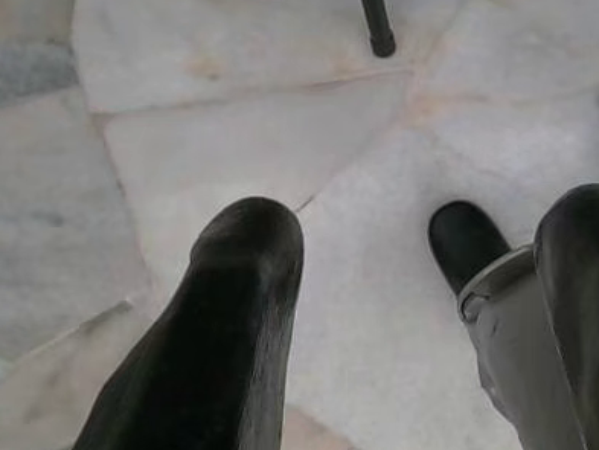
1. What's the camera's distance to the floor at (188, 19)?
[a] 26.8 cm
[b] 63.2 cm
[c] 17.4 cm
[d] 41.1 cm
b
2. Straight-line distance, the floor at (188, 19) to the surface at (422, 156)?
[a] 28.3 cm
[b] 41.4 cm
a
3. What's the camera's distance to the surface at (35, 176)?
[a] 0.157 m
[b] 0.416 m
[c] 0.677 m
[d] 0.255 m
c
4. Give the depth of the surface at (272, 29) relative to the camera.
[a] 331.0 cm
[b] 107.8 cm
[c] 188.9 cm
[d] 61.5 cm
d
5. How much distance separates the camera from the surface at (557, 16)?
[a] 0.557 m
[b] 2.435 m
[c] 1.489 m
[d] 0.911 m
a
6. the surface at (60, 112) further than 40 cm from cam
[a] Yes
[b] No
a
